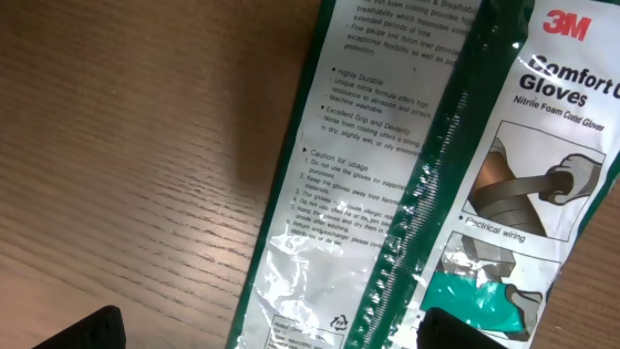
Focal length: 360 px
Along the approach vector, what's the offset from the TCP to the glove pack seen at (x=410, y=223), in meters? 0.06 meters
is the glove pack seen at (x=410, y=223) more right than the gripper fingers Yes
